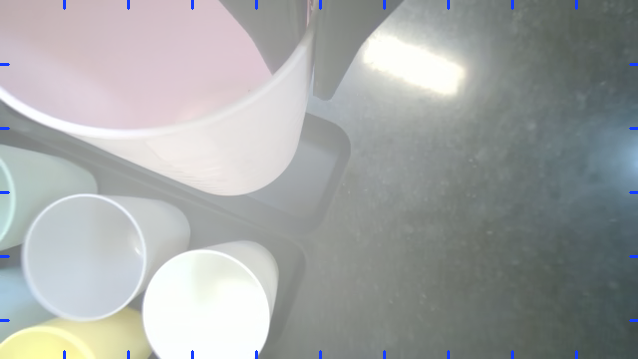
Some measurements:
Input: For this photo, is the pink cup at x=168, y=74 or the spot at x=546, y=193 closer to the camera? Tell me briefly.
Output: The pink cup at x=168, y=74, I think.
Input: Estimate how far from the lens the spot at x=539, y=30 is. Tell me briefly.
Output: Somewhere near 10.0 inches.
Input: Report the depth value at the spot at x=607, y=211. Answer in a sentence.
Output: I'd estimate 10.2 inches.
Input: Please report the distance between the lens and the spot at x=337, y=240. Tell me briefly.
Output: Depth: 10.7 inches.
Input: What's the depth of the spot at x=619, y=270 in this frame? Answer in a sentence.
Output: It's roughly 10.3 inches from the lens.
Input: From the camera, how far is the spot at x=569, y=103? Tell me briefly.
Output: Approximately 10.1 inches.
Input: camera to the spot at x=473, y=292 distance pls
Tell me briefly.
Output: Somewhere near 10.6 inches.
